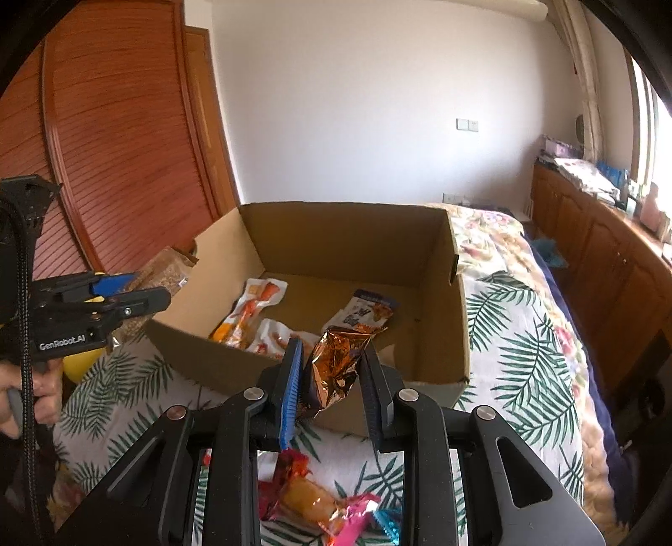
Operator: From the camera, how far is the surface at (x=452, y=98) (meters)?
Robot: about 1.342 meters
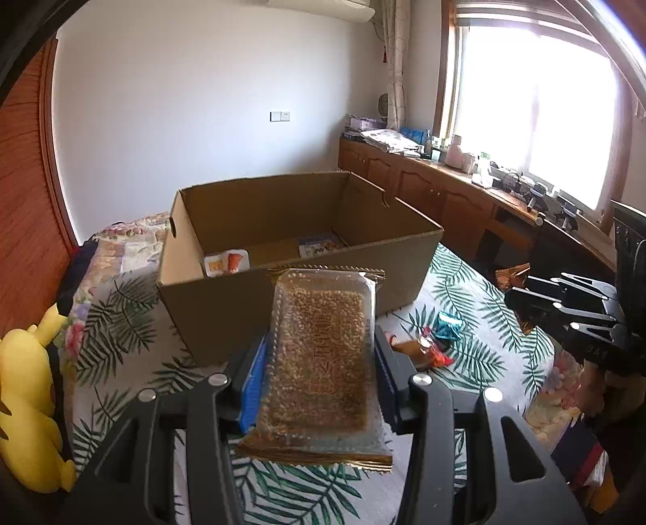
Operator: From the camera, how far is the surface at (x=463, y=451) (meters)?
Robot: about 0.167 meters
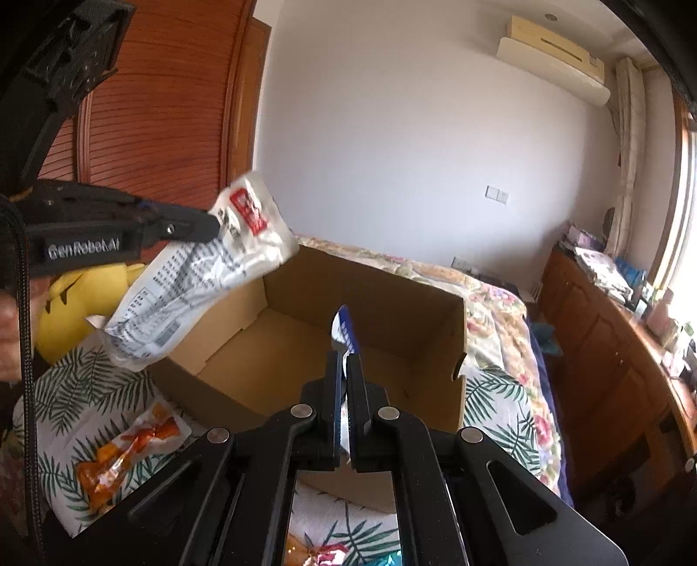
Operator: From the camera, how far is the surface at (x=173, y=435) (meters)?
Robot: about 0.202 meters
